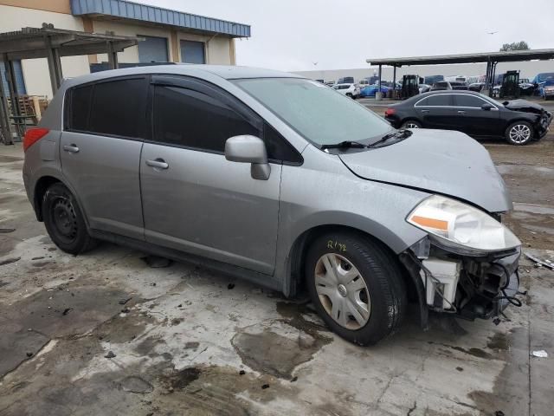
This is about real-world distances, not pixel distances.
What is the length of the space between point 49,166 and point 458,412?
401cm

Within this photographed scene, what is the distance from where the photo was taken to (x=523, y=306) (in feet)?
11.5

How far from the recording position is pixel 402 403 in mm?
2508

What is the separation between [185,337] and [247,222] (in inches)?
35.2

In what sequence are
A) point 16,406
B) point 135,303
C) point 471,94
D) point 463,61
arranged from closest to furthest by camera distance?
1. point 16,406
2. point 135,303
3. point 471,94
4. point 463,61

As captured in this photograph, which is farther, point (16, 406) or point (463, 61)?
point (463, 61)

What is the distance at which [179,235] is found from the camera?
366 cm

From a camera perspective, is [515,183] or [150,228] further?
[515,183]

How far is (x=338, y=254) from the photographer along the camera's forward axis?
2891 mm

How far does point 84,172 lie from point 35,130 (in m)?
0.90

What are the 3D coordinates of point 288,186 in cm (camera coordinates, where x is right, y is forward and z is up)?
(8, 300, 14)

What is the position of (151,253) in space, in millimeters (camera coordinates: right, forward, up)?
(-1094, 4027, -395)

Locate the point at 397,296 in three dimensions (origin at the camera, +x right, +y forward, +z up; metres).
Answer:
(0.71, 2.74, -0.52)

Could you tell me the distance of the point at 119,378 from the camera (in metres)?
2.76

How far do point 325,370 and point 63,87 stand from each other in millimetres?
3581

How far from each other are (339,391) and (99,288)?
235 cm

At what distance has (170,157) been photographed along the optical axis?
11.7 ft

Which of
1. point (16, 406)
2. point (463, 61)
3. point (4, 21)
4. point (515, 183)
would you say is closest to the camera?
point (16, 406)

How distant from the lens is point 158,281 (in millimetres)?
4070

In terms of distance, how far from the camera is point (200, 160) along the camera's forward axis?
3402mm

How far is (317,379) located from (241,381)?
0.44 meters

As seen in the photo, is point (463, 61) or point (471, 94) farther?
point (463, 61)

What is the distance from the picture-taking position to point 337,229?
115 inches
